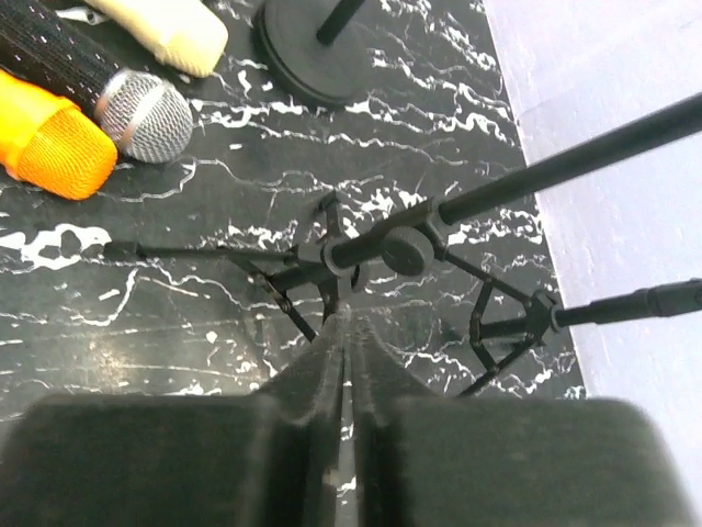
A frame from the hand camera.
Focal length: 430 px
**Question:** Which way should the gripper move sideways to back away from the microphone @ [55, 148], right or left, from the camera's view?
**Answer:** right

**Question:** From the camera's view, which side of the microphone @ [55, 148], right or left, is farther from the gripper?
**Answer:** left

